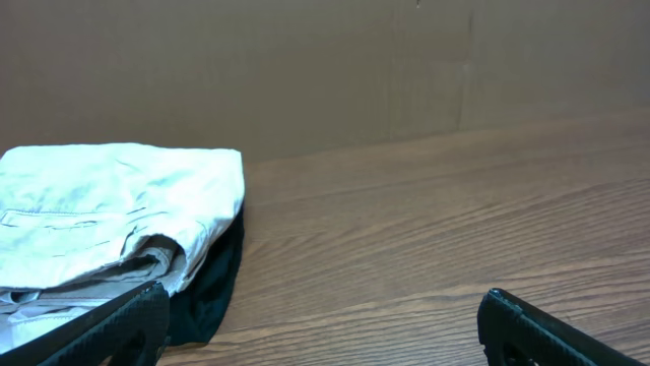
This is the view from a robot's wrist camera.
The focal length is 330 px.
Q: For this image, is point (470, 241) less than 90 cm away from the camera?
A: Yes
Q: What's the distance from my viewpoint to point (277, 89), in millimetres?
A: 562 mm
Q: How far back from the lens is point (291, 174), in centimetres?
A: 55.7 cm
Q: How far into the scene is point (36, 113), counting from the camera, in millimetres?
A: 514 mm
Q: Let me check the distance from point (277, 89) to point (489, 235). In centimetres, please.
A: 39.3 cm
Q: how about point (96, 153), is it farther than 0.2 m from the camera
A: Yes
